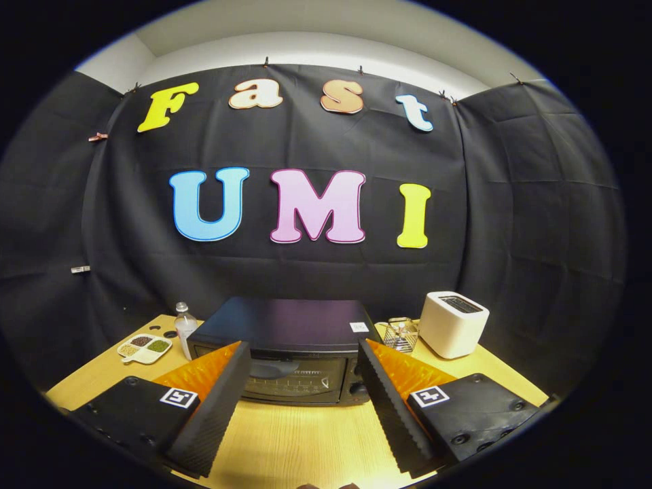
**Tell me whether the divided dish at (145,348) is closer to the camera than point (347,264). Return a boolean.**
true

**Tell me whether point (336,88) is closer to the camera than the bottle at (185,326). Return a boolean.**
false

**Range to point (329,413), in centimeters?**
roughly 27.6 cm

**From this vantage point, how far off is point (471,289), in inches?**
roughly 36.3 in

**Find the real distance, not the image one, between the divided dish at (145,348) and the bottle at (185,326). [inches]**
roughly 7.6 in

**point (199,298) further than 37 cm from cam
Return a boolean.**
true

